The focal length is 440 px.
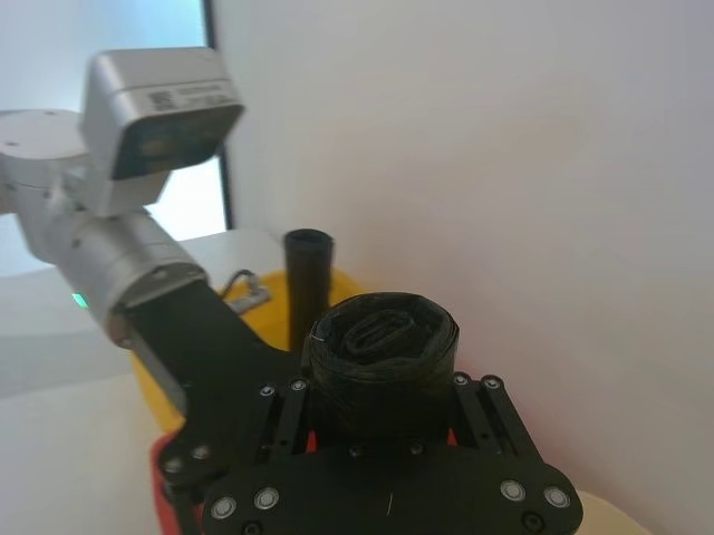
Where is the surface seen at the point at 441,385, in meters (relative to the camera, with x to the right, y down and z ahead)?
(0.023, 0.033, 0.121)

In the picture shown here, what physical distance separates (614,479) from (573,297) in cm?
13.5

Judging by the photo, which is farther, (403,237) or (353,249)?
(353,249)

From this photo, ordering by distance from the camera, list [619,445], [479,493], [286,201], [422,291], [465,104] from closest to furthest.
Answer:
[479,493] → [619,445] → [465,104] → [422,291] → [286,201]

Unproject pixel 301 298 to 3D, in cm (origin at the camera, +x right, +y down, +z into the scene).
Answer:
(-5.4, 2.9, 41.3)

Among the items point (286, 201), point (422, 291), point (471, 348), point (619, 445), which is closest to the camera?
point (619, 445)

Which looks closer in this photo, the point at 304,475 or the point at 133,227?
the point at 304,475

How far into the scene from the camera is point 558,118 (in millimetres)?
284

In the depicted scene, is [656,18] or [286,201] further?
[286,201]

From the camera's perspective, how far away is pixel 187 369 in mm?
186

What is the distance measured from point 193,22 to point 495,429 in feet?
2.80

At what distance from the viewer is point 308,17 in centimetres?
51.6

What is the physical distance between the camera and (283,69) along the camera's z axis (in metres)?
0.60

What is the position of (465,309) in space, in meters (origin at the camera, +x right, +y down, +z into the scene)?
(0.098, 0.039, 0.404)

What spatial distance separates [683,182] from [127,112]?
0.26 m

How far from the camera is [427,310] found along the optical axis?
0.455 ft

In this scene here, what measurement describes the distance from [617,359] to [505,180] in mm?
147

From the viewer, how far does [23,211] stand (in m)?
0.25

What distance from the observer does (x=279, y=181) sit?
0.71m

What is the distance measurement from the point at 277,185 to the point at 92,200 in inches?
20.95

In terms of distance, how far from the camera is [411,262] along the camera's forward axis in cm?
45.7

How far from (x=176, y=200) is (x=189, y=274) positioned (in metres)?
0.77

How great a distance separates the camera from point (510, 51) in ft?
0.99
